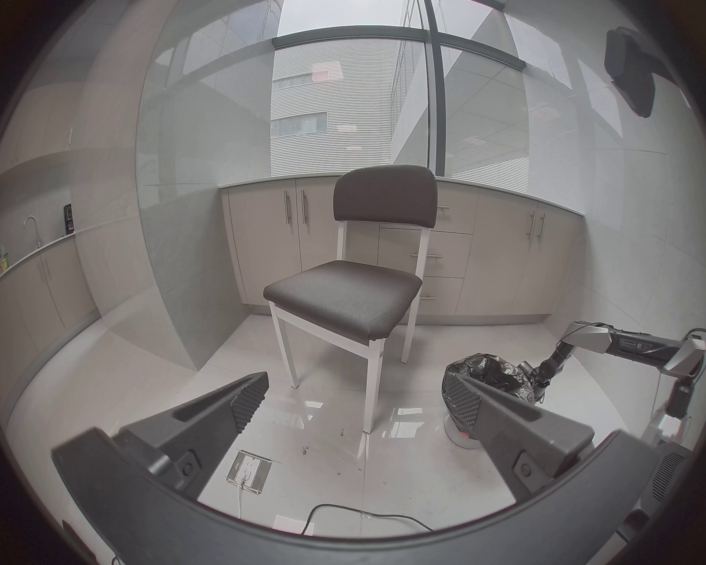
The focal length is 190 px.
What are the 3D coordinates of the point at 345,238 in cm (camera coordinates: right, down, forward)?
(-3.3, -18.2, 77.3)

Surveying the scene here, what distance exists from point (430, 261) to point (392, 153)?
0.806 m

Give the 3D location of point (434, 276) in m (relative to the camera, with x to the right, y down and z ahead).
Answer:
(0.404, -0.033, 0.901)

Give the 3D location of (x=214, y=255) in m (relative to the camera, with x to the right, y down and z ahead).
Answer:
(-0.679, -0.134, 0.804)

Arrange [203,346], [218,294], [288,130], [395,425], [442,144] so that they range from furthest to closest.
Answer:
[288,130]
[442,144]
[218,294]
[203,346]
[395,425]

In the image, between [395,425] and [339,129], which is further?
[339,129]

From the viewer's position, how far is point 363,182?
0.630 meters

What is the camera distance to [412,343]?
0.948 meters

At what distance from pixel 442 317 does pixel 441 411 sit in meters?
0.581

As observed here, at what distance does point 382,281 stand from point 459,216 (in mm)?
530

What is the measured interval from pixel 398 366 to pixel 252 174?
54.04 inches

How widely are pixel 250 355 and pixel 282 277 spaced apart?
433 mm

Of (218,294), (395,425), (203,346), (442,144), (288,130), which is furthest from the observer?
(288,130)

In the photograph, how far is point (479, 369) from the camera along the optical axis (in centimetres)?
47.8

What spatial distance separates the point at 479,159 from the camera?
3.291 feet

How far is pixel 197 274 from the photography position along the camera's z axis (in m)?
0.702

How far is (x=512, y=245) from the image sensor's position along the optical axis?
0.785m

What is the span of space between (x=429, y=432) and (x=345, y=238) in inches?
31.12

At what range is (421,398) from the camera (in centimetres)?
64.9

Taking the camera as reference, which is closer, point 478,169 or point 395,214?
point 395,214

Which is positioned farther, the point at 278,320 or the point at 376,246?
the point at 376,246

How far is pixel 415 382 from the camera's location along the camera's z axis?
720 millimetres

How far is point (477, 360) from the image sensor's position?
1.650 feet
